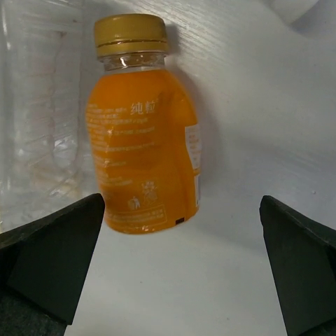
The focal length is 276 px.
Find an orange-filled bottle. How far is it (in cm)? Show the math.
Position in the image: (142, 132)
Endpoints: (122, 14), (162, 230)
Size in the image = √((162 − 122)² + (230 − 14)²) = 220 px
True size ≈ 11.3 cm
Depth = focal length × true size / size in the image = 276 × 11.3 / 220 = 14.2 cm
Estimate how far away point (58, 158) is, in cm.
21.2
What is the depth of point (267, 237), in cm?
13.4
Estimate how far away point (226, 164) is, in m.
0.194
